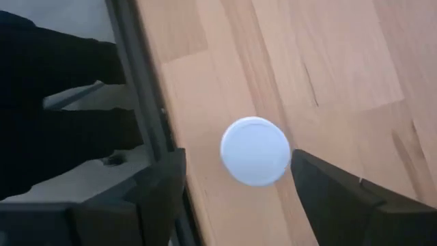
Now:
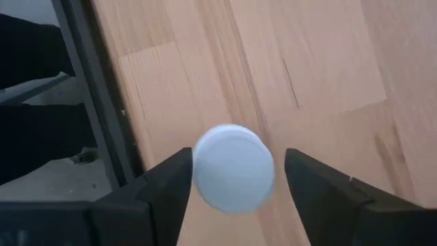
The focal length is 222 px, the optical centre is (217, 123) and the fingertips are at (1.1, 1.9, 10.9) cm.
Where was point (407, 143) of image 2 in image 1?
[425, 140]
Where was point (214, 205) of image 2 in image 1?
[238, 180]
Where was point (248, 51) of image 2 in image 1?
[272, 57]
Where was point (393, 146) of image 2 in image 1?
[411, 143]
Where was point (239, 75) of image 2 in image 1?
[264, 78]
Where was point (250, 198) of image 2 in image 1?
[269, 174]
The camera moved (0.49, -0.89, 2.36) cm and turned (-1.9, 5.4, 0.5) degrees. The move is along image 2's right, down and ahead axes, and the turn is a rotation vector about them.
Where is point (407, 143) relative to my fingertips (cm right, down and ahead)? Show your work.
In image 1: (425, 140)
Lens distortion: small
With the camera's turn undone = (425, 140) rotated by (1.9, -5.4, -0.5) degrees = (389, 130)
Parallax in x = 389 - 407 = -18 px
Pixels from centre = 389 - 217 = 172 px
Depth = (focal length * move right - pixels from centre * move ahead) / parallax = (222 * 0.49 - 172 * 2.36) / (-18) = (108.78 - 405.92) / (-18) = -297.14 / (-18) = 16.5 cm
Right of the camera ~ 14.3 cm
Down from the camera ~ 1.6 cm
Offset = (right, down, depth) - fingertips = (14.3, 1.6, 16.5) - (1.1, 1.9, 10.9) = (13.2, -0.3, 5.6) cm
Would closing now pinch that exact spot? no
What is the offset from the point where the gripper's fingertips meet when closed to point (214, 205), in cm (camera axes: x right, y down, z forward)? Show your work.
In image 1: (238, 180)
Lens distortion: small
With the camera's turn undone = (238, 180) rotated by (1.9, -5.4, -0.5) degrees = (217, 172)
Parallax in y = 172 - 205 = -33 px
Pixels from centre = 172 - 123 = 49 px
Depth = (focal length * move down - pixels from centre * move ahead) / parallax = (222 * (-0.89) - 49 * 2.36) / (-33) = (-197.58 - 115.64) / (-33) = -313.22 / (-33) = 9.5 cm
Right of the camera = (x - centre x) * depth / focal length = (214 - 217) * 9.5 / 222 = -0.1 cm
Down from the camera = (y - centre y) * depth / focal length = (205 - 123) * 9.5 / 222 = 3.5 cm
Offset = (right, down, depth) - fingertips = (-0.1, 3.5, 9.5) - (1.1, 1.9, 10.9) = (-1.2, 1.6, -1.4) cm
Would closing now pinch that exact spot? maybe
